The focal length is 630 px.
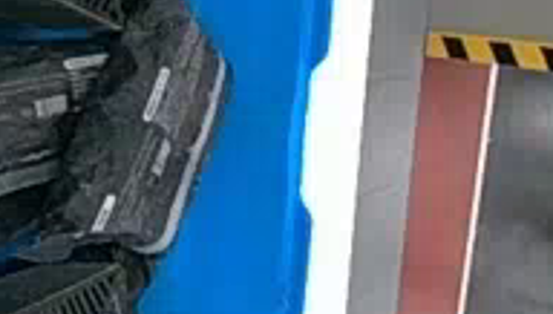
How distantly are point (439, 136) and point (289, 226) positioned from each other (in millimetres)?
2621

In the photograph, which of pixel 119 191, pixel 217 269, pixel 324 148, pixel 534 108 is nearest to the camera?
pixel 119 191

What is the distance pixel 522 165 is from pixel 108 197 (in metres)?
4.15

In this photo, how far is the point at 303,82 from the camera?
33.3cm

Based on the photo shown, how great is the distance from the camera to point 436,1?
91.24 inches

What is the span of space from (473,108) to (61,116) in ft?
10.05

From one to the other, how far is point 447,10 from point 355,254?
0.98 m

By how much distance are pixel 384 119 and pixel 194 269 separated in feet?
6.30

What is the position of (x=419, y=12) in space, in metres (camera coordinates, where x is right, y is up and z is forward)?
(0.534, 0.538, 2.278)

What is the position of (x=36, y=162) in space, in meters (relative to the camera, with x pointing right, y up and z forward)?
(-0.092, -0.002, 0.249)

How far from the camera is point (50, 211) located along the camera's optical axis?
24.0 centimetres

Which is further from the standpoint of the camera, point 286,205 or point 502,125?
point 502,125

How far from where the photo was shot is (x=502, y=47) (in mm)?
2188

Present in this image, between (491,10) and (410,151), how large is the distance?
24.55 inches

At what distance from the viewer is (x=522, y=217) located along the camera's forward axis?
427.5 cm

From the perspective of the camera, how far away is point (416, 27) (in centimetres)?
228.7

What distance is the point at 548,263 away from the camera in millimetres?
5328

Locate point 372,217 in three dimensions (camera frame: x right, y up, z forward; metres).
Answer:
(0.366, -0.226, 2.323)

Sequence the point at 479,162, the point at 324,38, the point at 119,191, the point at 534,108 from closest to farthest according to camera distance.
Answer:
the point at 119,191
the point at 324,38
the point at 479,162
the point at 534,108

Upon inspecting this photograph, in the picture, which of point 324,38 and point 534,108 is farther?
point 534,108

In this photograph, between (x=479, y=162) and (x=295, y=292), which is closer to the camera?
(x=295, y=292)

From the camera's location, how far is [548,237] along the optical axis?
5.13 m

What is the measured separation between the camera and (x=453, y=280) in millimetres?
3335
